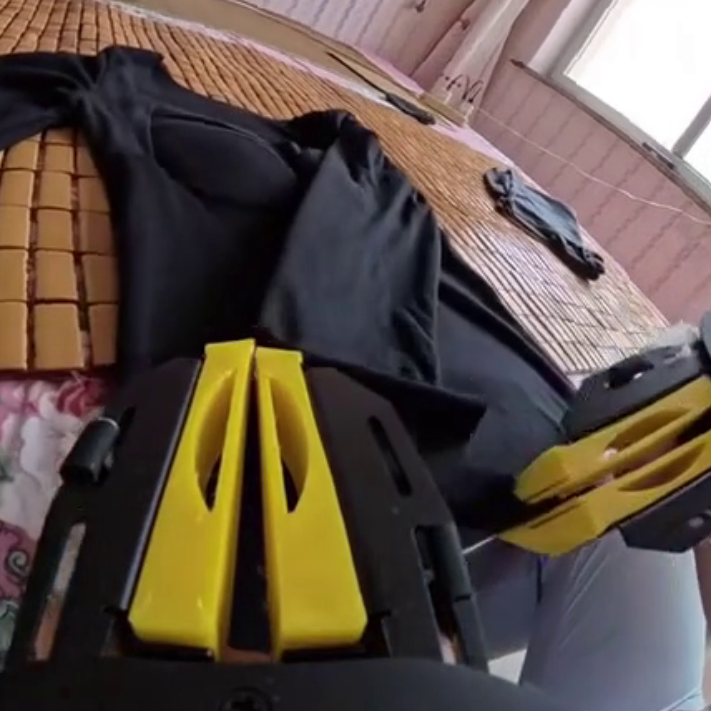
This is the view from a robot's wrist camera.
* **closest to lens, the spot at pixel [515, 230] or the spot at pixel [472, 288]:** The spot at pixel [472, 288]
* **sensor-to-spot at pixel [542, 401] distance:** 43.5cm
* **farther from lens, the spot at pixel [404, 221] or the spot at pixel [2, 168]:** The spot at pixel [404, 221]
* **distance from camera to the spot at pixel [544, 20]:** 204.1cm
